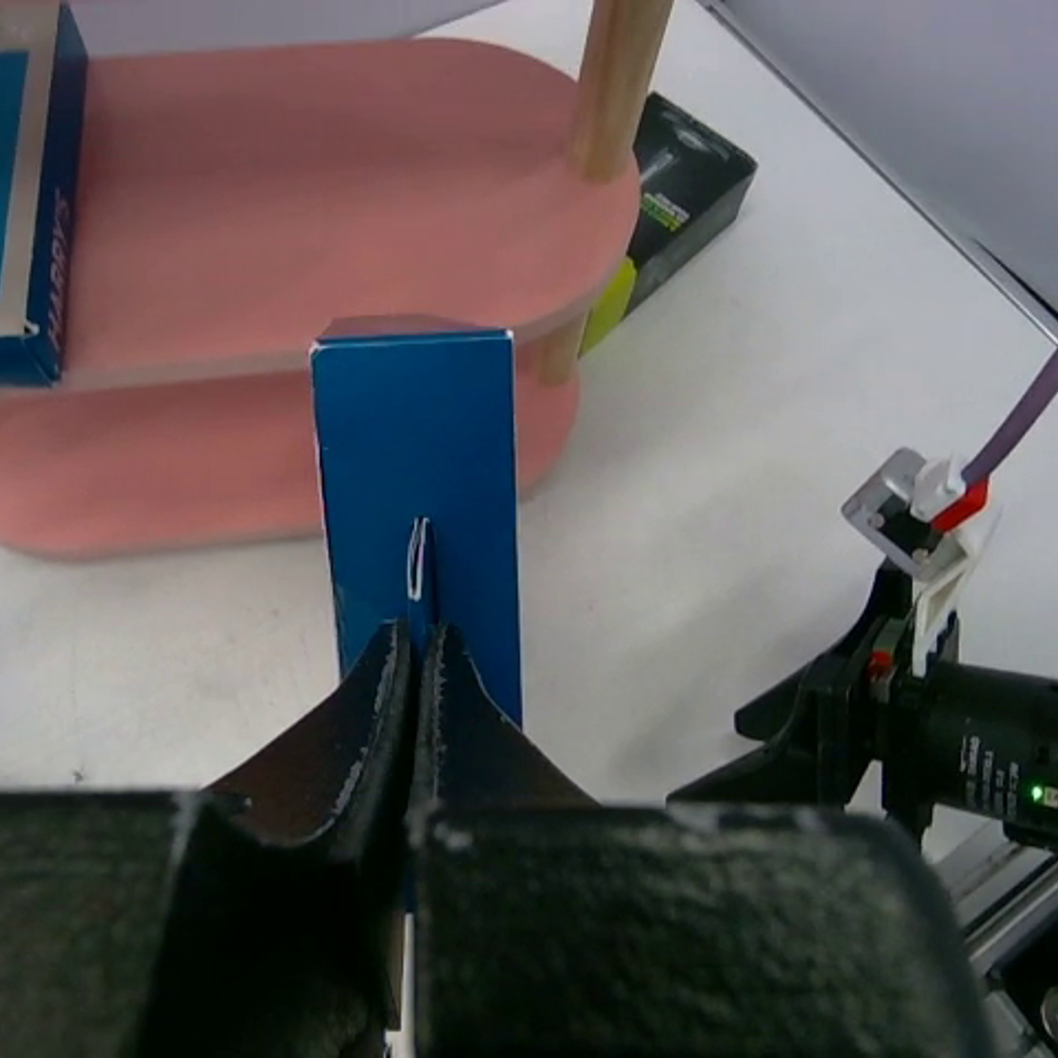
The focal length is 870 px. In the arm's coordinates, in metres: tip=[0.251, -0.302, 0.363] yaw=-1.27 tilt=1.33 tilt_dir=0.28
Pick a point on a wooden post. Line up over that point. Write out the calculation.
Wooden post: pixel (598, 126)
Going straight down, the gripper lands at: (413, 849)
Error right in the image ≈ 0.067 m
Error up in the image ≈ 0.268 m
Image right, in the arm's axes = (cos(yaw), sin(yaw)) = (cos(-1.27), sin(-1.27)) = (0.296, -0.955)
Image up, in the arm's axes = (-sin(yaw), cos(yaw)) = (0.955, 0.296)
Move = error right * image right + error up * image up = 0.067 * (0.296, -0.955) + 0.268 * (0.955, 0.296) = (0.276, 0.015) m
Goal = tip + move = (0.251, -0.302) + (0.276, 0.015) = (0.527, -0.287) m
Distance to move = sqrt(0.276^2 + 0.015^2) = 0.276 m
Lined up before the move (within 0.02 m)? 0.276 >= 0.02, so no
